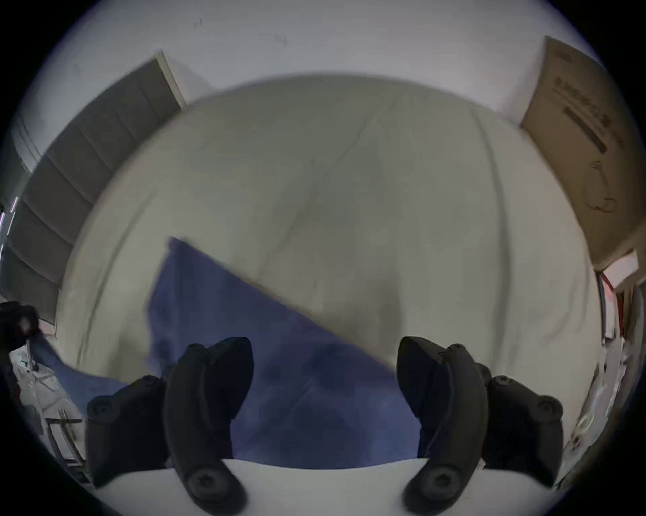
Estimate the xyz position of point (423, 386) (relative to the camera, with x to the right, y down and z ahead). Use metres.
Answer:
(0.048, 0.061, 0.069)

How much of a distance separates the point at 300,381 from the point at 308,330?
3.6 cm

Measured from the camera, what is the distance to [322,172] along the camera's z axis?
7.40 inches

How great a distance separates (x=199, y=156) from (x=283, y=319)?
0.283 metres

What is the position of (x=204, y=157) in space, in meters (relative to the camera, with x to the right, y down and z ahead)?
(-0.181, -0.154, 0.228)

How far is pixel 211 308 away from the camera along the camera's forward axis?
135 mm

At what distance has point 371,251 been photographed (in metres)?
0.147

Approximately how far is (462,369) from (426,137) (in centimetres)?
29.0

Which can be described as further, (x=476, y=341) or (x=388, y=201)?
(x=388, y=201)

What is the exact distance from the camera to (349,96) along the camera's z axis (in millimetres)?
286

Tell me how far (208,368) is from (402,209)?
0.597ft

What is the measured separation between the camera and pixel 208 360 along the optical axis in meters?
0.068

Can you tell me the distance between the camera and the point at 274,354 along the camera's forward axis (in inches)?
4.67

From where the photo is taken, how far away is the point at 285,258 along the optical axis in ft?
0.489

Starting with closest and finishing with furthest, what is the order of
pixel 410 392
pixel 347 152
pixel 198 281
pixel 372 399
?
pixel 410 392
pixel 372 399
pixel 198 281
pixel 347 152

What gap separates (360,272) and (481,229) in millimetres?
139

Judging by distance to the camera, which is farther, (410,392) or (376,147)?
(376,147)

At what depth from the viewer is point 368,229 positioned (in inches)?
6.12

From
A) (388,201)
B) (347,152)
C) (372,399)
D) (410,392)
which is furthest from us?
(347,152)

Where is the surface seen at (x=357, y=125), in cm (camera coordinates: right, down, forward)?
(4.9, -19.3, 23.1)

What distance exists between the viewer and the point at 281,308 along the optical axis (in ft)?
0.434

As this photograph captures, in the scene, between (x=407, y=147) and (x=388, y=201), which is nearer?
(x=388, y=201)

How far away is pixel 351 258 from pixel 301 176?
10.5cm
